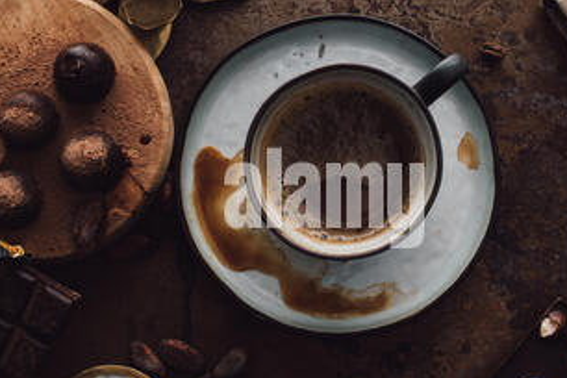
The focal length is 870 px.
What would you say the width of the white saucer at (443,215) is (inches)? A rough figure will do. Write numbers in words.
six inches

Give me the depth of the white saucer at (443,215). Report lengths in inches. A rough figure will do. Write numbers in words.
sixteen inches

